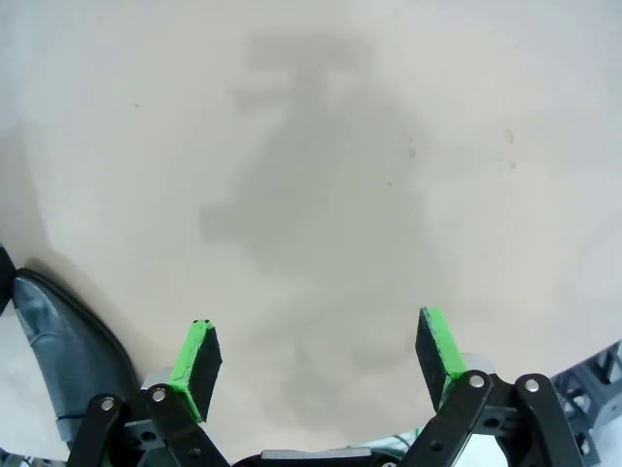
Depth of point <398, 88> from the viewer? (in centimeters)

The camera is 21.2 centimeters from point <398, 88>.

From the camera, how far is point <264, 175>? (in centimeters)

Maybe 23.6 centimeters.

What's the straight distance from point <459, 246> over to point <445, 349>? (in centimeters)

About 17.3 centimeters, straight-line.

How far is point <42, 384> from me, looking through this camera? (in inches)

Roughly 13.0 inches.

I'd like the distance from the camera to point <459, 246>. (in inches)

It's roughly 10.1 inches from the lens.

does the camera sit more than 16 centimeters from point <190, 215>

yes

